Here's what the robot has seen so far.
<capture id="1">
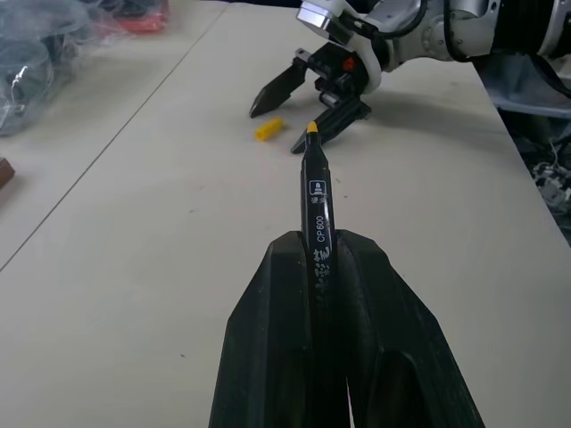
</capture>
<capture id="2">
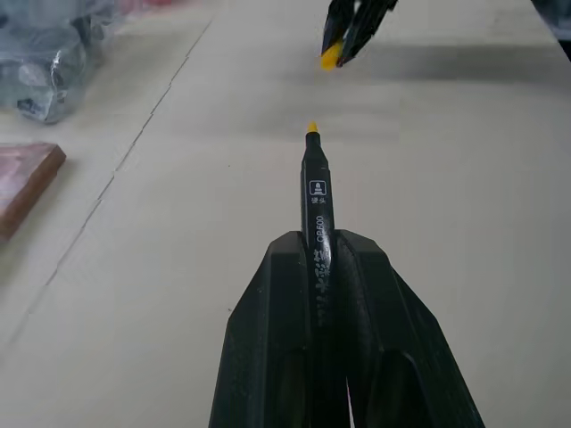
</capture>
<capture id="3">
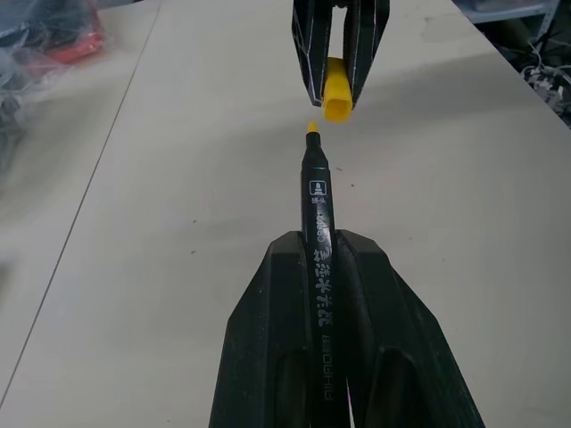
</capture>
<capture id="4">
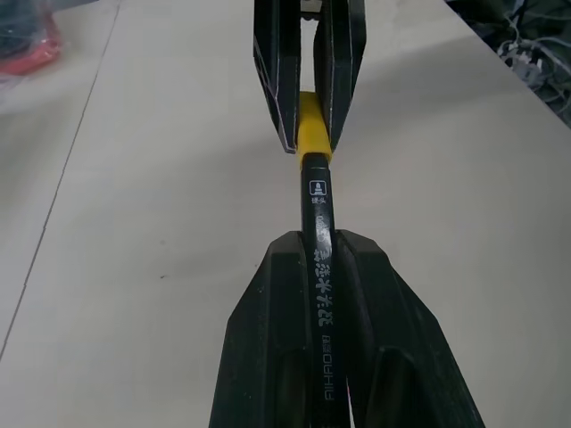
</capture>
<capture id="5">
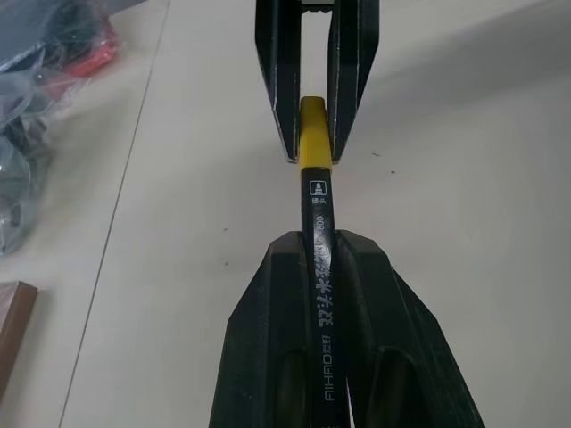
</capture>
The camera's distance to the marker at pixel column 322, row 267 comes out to 9 cm.
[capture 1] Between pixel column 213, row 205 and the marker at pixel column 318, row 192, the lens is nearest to the marker at pixel column 318, row 192.
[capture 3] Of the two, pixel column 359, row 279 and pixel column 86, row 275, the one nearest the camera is pixel column 359, row 279.
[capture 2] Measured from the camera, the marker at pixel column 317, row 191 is 10 cm away.
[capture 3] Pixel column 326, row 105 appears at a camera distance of 14 cm.
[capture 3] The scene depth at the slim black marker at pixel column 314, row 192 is 10 cm.
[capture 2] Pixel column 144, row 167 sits 29 cm from the camera.
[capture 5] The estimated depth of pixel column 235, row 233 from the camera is 24 cm.
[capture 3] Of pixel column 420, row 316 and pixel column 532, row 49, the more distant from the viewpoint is pixel column 532, row 49.
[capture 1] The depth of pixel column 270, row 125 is 34 cm.
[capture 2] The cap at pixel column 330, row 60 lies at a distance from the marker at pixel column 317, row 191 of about 22 cm.
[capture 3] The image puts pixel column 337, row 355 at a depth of 7 cm.
